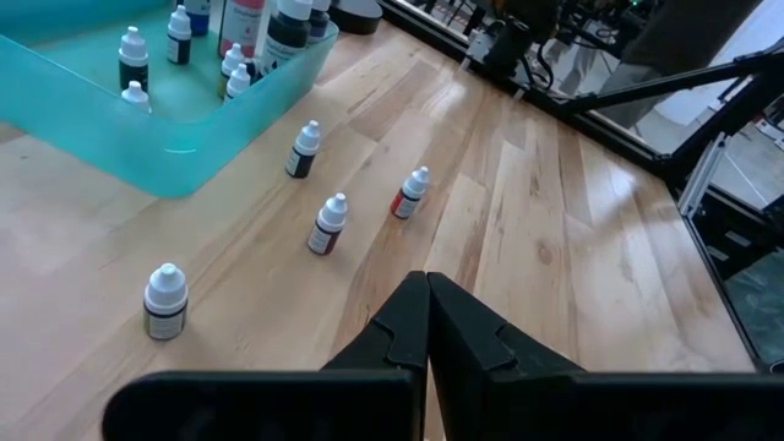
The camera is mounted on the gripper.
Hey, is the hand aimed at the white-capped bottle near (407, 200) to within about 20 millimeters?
No
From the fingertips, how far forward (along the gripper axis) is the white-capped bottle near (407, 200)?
The white-capped bottle near (407, 200): 22.2 centimeters.
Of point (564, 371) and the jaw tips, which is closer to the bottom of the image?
Point (564, 371) is closer to the bottom edge than the jaw tips.
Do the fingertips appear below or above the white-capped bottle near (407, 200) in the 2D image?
The fingertips appear below the white-capped bottle near (407, 200) in the 2D image.
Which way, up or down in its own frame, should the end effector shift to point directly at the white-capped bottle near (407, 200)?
It's down in the gripper's frame.
